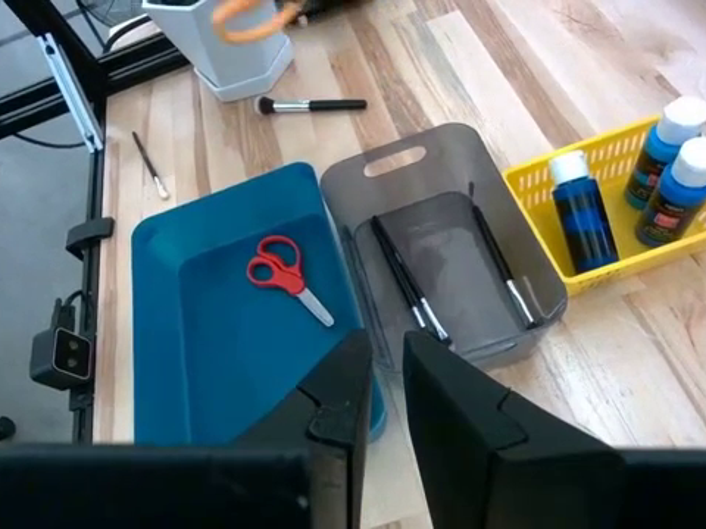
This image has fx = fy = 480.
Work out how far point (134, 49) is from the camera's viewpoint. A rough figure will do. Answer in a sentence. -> From where the picture was taken, point (134, 49) is about 70 cm away.
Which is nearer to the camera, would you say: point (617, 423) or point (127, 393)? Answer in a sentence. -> When point (617, 423) and point (127, 393) are compared by distance to the camera, the closer is point (617, 423).
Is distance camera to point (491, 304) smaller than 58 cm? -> Yes
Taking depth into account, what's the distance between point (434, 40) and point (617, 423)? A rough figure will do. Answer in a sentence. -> The vector from point (434, 40) to point (617, 423) has a length of 47 cm.
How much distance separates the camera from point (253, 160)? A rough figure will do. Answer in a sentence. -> Looking through the camera, point (253, 160) is about 56 cm away.
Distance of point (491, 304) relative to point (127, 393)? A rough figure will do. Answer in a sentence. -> The distance of point (127, 393) from point (491, 304) is about 34 cm.
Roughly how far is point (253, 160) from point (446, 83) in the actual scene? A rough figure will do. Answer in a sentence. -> The distance of point (253, 160) from point (446, 83) is about 24 cm.
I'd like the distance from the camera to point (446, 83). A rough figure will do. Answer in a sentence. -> The camera sees point (446, 83) at a depth of 55 cm.
